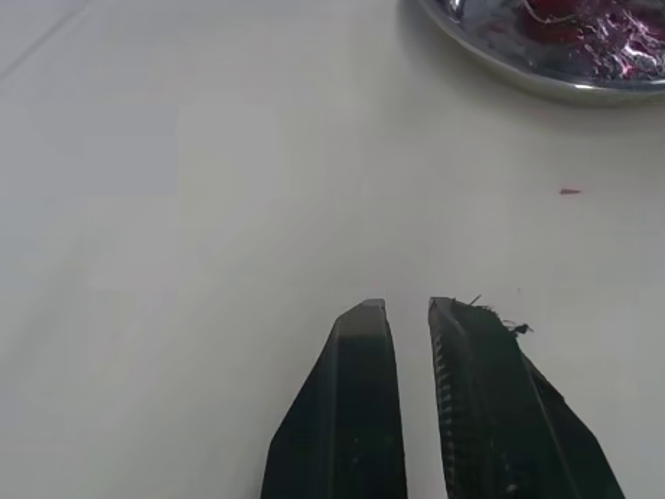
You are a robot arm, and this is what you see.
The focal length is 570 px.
The estimated depth of pixel (x=273, y=446) from the camera is 0.066 meters.
In the real scene, pixel (x=382, y=3) and pixel (x=204, y=205) are separated by 0.135 meters, point to point.
Between pixel (x=442, y=313) and pixel (x=204, y=205), the one more in the foreground is pixel (x=442, y=313).
The range from the camera to pixel (x=382, y=3) is 0.264 meters.
Measured from the camera, pixel (x=430, y=160) sits behind pixel (x=283, y=426) by 0.139 meters.
In camera coordinates, pixel (x=426, y=51) has a depth of 0.243 meters.
The actual distance between pixel (x=283, y=426) and pixel (x=273, y=446) is close to 0.003 meters.
